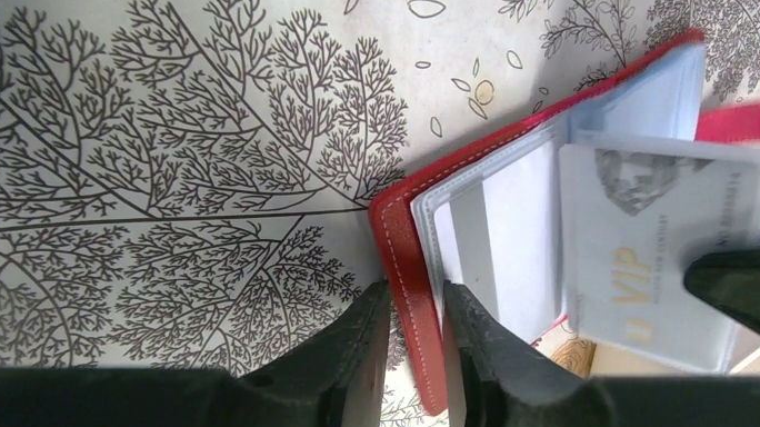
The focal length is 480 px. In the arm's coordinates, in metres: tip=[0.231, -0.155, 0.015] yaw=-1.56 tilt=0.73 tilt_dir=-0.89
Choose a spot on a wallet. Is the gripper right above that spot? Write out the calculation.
Wallet: at (642, 101)
Going straight down, the gripper lands at: (415, 292)
Error right in the picture ≈ 0.101 m
Error up in the picture ≈ 0.050 m
Picture right, in the arm's axes = (cos(yaw), sin(yaw)) = (cos(-1.56), sin(-1.56)) = (0.011, -1.000)
Picture up, in the arm's axes = (-sin(yaw), cos(yaw)) = (1.000, 0.011)
Move = error right × picture right + error up × picture up = 0.101 × (0.011, -1.000) + 0.050 × (1.000, 0.011) = (0.051, -0.100) m
New position = tip + move = (0.231, -0.155) + (0.051, -0.100) = (0.282, -0.255) m
Distance to move = √(0.051² + (-0.100)²) = 0.112 m
Lined up (within 0.02 m)? 0.112 ≥ 0.02, so no
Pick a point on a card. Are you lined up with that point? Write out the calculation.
Card: at (666, 200)
Going straight down, the gripper lands at: (415, 292)
Error right in the picture ≈ 0.067 m
Error up in the picture ≈ 0.028 m
Picture right, in the arm's axes = (cos(yaw), sin(yaw)) = (cos(-1.56), sin(-1.56)) = (0.011, -1.000)
Picture up, in the arm's axes = (-sin(yaw), cos(yaw)) = (1.000, 0.011)
Move = error right × picture right + error up × picture up = 0.067 × (0.011, -1.000) + 0.028 × (1.000, 0.011) = (0.029, -0.067) m
New position = tip + move = (0.231, -0.155) + (0.029, -0.067) = (0.260, -0.222) m
Distance to move = √(0.029² + (-0.067)²) = 0.073 m
Lined up (within 0.02 m)? 0.073 ≥ 0.02, so no
